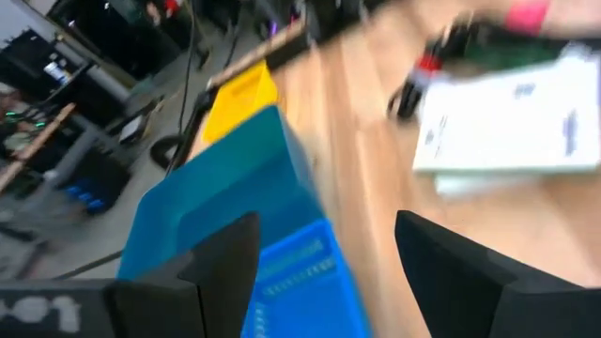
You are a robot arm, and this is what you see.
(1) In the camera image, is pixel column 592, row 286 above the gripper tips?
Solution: no
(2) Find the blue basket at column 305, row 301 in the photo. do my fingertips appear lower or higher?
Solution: higher
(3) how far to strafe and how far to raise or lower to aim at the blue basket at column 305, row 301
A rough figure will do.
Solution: 1 cm left, 14 cm down
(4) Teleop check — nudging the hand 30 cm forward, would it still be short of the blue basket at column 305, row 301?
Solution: no
